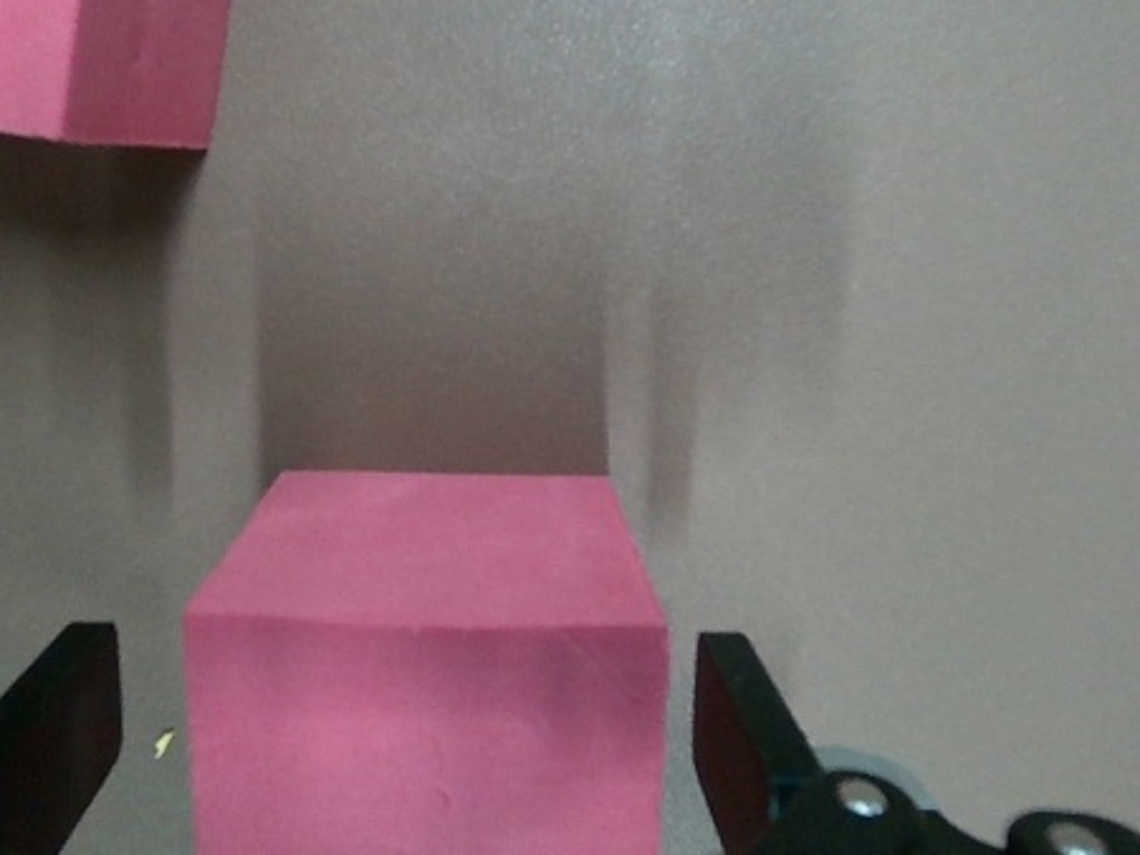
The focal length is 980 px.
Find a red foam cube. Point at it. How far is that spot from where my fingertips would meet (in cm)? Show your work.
Where the fingertips would meet: at (409, 682), depth ≈ 16.4 cm
Red foam cube: at (425, 694), depth ≈ 12.1 cm
Forward = object depth - fingertip depth = 12.1 - 16.4 = -4.3 cm
Right of the fingertips ≈ 0.5 cm
Down from the fingertips ≈ -1.5 cm
Total distance = sqrt(forward^2 + right^2 + down^2) = sqrt((-4.3)^2 + 0.5^2 + (-1.5)^2) = 4.6 cm
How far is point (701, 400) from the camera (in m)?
0.176
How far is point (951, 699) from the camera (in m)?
0.183
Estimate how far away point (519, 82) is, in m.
0.169
